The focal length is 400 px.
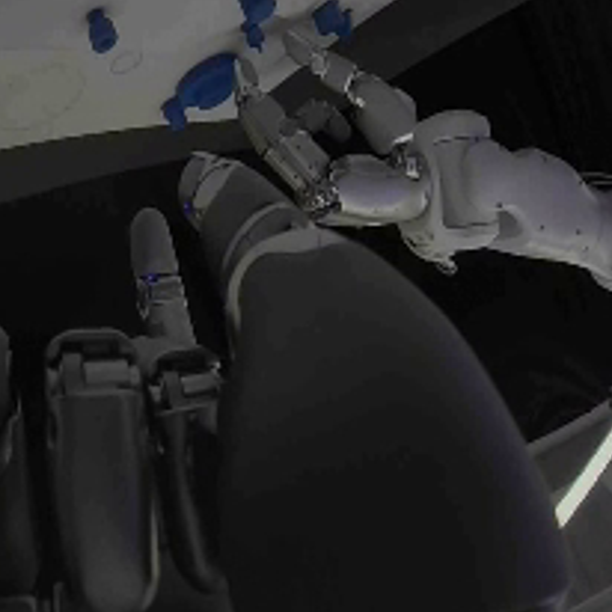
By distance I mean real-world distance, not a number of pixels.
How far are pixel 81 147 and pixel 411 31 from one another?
1.424ft

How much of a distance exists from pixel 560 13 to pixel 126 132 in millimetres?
1491

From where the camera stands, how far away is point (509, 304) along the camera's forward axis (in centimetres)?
119.8

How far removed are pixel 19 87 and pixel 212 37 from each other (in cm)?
13.8

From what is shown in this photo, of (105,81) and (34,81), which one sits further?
(105,81)

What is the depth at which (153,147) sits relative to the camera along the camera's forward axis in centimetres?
41.2

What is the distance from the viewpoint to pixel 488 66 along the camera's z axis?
1159 mm

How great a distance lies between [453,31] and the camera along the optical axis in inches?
23.61

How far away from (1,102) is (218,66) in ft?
0.557

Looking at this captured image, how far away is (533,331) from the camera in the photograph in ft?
3.983

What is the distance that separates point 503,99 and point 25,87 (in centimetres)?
136.2

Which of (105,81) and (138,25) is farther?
(105,81)

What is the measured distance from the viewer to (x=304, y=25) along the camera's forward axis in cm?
31.4

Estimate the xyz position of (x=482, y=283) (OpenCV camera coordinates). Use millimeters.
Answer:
(551, -53, 1192)

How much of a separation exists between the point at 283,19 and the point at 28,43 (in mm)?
206

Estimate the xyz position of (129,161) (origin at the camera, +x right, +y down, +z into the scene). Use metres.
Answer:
(-0.197, -0.131, 0.410)

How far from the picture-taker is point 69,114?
0.243 metres

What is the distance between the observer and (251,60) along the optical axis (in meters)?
0.332

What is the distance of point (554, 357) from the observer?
1233 mm

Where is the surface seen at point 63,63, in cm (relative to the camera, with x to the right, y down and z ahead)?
(-13.8, -11.4, 18.8)
